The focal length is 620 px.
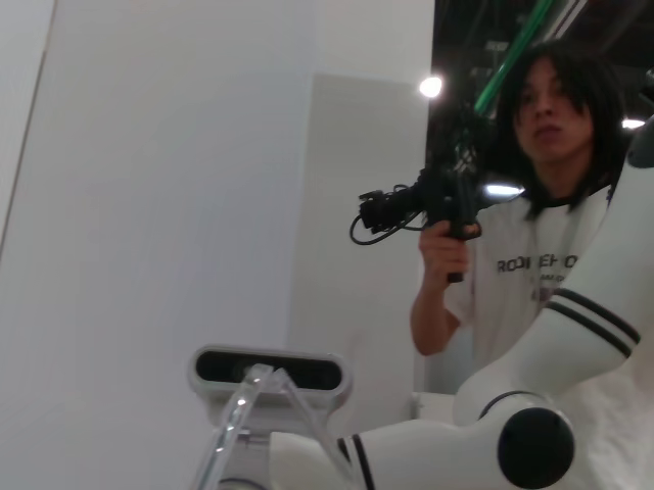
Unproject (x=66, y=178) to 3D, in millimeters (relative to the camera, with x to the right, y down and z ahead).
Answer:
(-351, -97, 872)

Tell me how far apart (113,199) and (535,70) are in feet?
2.373

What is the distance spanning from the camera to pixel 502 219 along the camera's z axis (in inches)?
46.54

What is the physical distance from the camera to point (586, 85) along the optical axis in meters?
1.033

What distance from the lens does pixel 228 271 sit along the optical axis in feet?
2.872

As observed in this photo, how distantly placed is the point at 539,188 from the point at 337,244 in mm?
894

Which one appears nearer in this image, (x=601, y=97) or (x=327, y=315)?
(x=601, y=97)

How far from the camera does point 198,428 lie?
2.684ft

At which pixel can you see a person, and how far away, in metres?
(542, 194), 1.143 metres

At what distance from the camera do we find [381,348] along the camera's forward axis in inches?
73.86

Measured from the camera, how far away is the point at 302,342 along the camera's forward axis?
1.871 m

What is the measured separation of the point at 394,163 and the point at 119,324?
1373 mm

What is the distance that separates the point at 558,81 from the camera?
104.6 centimetres

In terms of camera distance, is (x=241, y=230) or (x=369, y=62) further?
(x=369, y=62)

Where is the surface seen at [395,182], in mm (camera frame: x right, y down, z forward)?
(248, -215, 2033)

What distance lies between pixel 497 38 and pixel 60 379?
457.3 cm

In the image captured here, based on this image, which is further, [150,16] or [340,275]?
[340,275]

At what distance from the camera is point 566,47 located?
3.441ft
